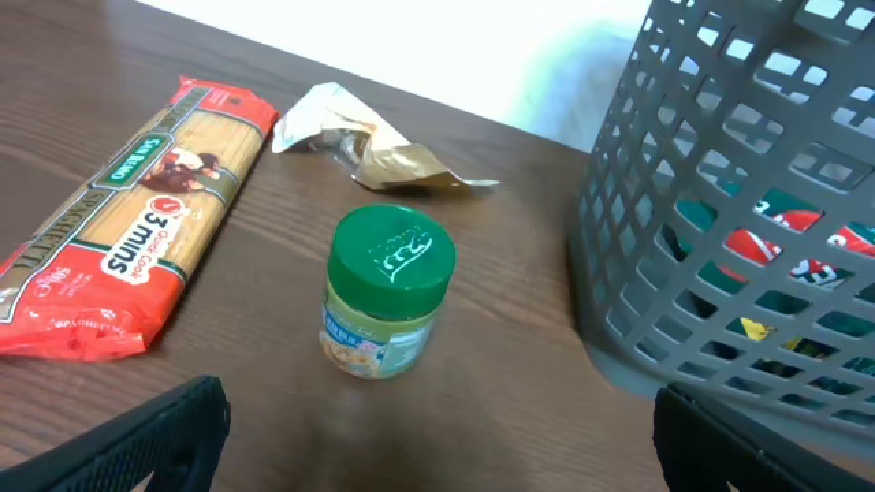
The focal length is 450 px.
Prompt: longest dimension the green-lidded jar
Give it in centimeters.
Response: 10.1

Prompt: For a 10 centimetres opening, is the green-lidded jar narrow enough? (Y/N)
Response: Y

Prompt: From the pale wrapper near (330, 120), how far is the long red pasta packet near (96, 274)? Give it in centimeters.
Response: 23.1

